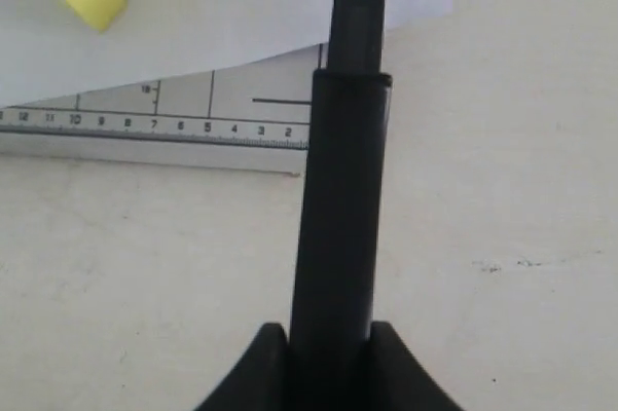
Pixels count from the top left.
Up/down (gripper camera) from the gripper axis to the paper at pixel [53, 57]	up
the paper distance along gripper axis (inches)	4.2
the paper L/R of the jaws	left
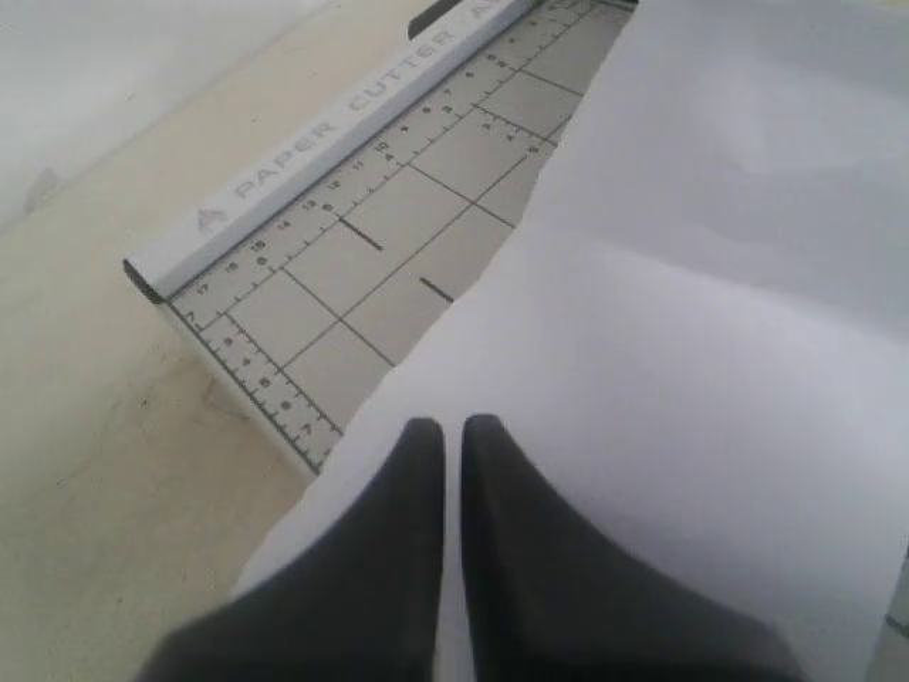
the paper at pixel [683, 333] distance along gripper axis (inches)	1.6
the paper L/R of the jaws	right
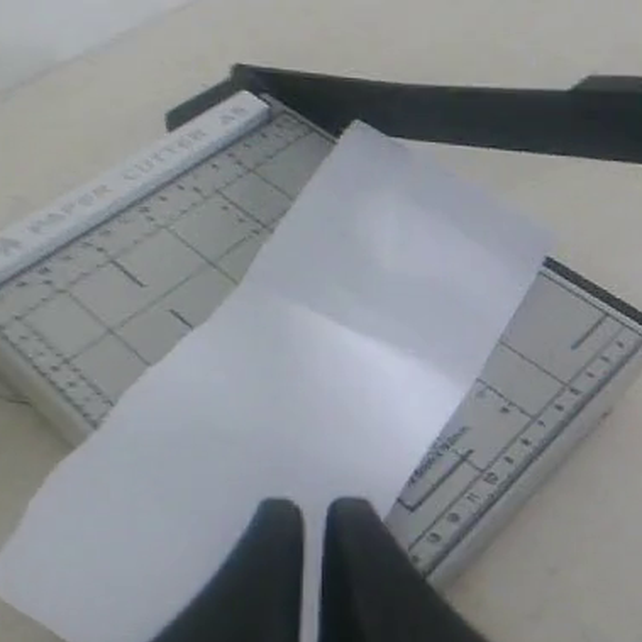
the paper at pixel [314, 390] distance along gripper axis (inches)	6.8
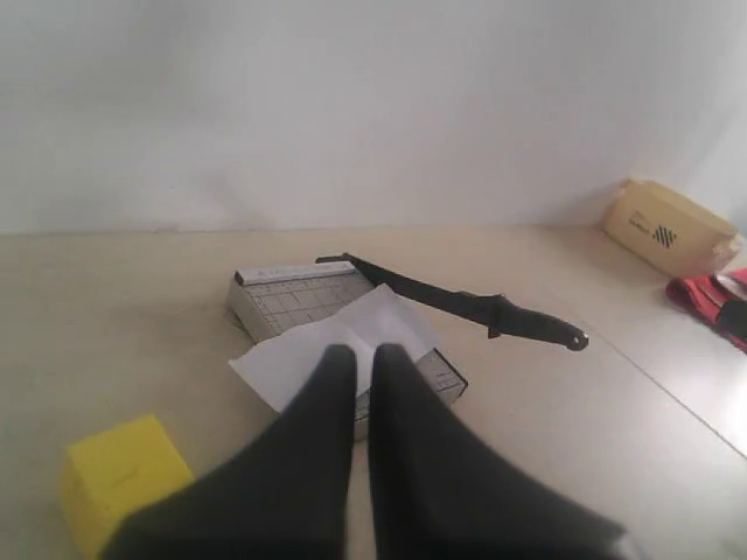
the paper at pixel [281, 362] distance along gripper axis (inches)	14.4
